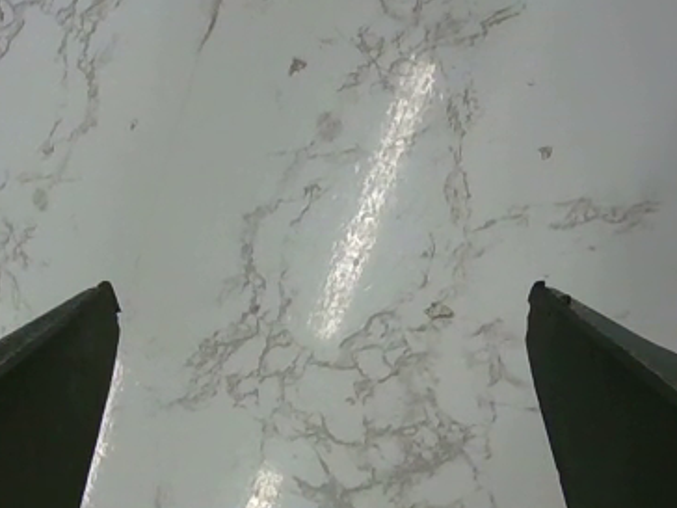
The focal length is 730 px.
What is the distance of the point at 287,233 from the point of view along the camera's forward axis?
0.348 m

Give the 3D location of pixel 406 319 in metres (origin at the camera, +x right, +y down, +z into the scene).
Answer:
(0.030, 0.029, 0.327)

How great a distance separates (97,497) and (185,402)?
0.100 m

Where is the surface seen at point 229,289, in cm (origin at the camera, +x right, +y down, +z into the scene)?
(-5.5, 1.7, 36.8)

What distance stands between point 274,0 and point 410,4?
67 millimetres

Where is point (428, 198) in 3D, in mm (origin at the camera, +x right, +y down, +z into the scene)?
(39, -24, 313)

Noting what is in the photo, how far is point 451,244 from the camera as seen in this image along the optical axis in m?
0.311

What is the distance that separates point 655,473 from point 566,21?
220 mm

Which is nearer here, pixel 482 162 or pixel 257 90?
pixel 482 162

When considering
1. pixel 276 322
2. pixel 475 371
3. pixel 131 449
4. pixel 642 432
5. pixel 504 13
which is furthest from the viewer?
pixel 131 449

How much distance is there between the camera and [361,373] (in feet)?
1.122

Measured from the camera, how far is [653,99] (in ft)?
0.873

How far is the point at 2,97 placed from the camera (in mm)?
421

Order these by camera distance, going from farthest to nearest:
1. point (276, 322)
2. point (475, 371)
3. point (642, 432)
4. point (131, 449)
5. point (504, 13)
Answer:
point (131, 449)
point (276, 322)
point (475, 371)
point (504, 13)
point (642, 432)

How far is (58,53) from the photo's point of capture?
39.5cm

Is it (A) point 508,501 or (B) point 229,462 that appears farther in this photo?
(B) point 229,462

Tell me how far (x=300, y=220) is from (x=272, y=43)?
0.084 meters

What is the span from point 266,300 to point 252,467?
0.297 feet

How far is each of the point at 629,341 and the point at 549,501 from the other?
0.222 metres

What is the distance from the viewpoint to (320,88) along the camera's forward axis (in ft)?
1.070

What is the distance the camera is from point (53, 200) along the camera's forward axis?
0.416m

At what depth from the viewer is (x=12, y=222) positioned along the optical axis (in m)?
0.434

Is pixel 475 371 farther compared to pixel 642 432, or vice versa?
pixel 475 371
